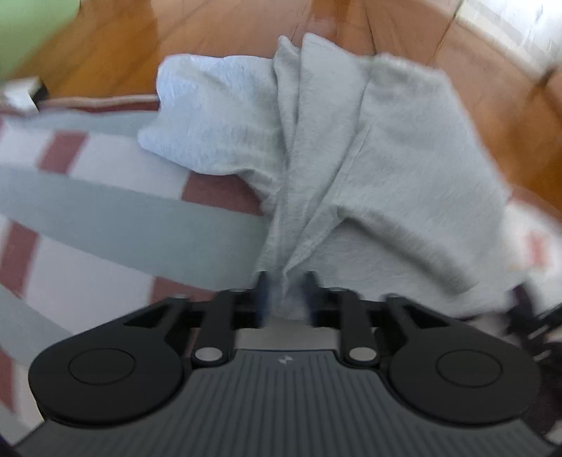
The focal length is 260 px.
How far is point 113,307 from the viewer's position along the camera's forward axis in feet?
0.607

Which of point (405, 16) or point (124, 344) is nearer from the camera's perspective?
point (124, 344)

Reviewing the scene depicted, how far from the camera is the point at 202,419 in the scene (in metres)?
0.043

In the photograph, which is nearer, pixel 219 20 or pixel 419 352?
pixel 419 352

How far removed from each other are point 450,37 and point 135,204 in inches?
37.79

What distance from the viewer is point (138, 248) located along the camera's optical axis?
0.683 ft

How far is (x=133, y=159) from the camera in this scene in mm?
239

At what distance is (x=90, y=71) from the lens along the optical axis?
1.028 ft

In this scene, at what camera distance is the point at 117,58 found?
0.329m

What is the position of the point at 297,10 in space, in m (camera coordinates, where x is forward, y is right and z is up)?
(0.448, 0.027, 0.480)

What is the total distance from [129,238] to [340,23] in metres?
0.566

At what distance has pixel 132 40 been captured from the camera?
0.354 meters

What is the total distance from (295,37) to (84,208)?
423 millimetres

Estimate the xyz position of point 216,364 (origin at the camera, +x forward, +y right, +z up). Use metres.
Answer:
(0.061, -0.018, -0.037)

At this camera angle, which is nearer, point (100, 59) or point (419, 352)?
point (419, 352)

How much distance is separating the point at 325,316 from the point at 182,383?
0.192 ft

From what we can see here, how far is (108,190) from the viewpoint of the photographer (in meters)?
0.224
